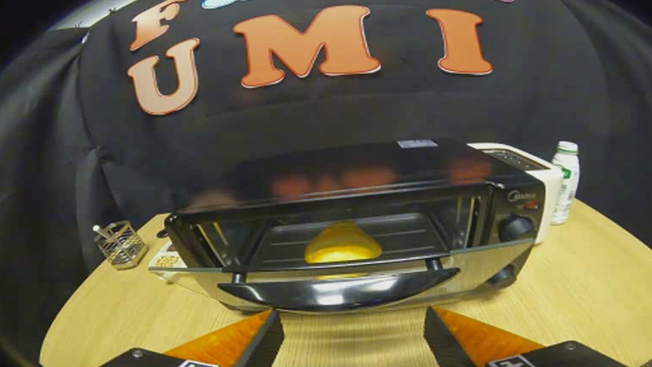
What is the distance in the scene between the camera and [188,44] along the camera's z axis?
0.763 metres

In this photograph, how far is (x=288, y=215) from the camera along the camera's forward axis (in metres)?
0.249

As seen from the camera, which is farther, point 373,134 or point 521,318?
point 373,134

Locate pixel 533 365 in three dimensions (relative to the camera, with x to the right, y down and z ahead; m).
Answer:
(0.068, 0.067, 0.052)

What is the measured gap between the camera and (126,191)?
99.3 centimetres

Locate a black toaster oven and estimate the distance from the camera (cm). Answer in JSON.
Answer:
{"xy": [362, 181], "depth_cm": 26.8}

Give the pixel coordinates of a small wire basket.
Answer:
(120, 243)

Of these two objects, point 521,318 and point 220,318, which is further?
point 220,318

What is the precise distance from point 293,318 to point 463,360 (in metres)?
0.287

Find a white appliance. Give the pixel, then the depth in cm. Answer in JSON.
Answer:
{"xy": [523, 160], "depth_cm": 40.8}

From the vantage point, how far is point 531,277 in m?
0.312

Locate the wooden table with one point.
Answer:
[617, 283]

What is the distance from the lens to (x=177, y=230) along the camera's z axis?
255 millimetres

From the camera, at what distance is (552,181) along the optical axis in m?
0.323

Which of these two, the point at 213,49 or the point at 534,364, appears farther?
the point at 213,49

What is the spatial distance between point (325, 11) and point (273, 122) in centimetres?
43.5

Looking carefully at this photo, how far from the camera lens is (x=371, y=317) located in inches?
11.82

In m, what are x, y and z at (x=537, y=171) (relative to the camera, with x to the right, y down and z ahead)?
(0.322, -0.034, 0.340)

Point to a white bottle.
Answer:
(565, 181)

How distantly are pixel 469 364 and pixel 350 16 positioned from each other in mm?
890

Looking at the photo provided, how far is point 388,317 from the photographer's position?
294 millimetres

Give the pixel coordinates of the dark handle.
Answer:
(336, 292)

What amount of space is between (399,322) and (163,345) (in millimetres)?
320
